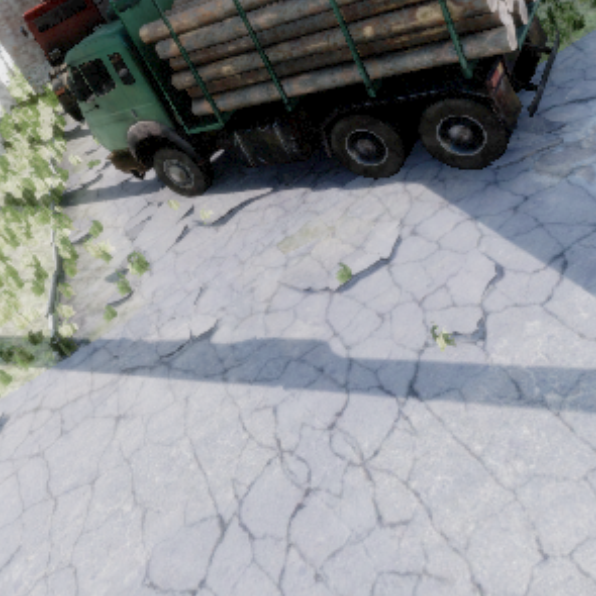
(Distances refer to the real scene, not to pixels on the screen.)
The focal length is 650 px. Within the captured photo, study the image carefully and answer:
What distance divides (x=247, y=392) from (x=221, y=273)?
2768mm

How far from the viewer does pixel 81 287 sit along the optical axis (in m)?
12.3

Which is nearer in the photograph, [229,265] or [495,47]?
[495,47]

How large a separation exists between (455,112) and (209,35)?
392 cm

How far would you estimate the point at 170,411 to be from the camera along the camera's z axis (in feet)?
28.4

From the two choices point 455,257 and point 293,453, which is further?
point 455,257

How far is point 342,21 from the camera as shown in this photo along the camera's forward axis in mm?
8206

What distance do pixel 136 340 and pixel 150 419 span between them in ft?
5.79

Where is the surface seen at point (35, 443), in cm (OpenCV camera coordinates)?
(-367, 194, 938)

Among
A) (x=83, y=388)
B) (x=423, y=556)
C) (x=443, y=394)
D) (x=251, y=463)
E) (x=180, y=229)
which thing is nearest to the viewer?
(x=423, y=556)

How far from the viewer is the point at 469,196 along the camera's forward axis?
9168mm

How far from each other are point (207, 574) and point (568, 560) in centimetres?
323

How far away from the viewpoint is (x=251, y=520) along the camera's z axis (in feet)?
22.9

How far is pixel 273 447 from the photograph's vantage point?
24.6 ft

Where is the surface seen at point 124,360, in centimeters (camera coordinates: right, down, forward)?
(-258, 85, 976)

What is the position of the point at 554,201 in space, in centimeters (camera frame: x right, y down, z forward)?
(326, -129, 836)

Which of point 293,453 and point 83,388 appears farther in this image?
point 83,388

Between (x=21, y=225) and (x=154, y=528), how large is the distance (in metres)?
11.4

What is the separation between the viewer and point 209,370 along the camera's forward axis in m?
8.89

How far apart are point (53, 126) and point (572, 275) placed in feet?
61.2

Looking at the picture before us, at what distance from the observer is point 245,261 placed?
10452mm

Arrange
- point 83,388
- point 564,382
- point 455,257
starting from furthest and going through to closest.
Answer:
1. point 83,388
2. point 455,257
3. point 564,382

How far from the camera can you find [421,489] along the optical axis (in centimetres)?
641
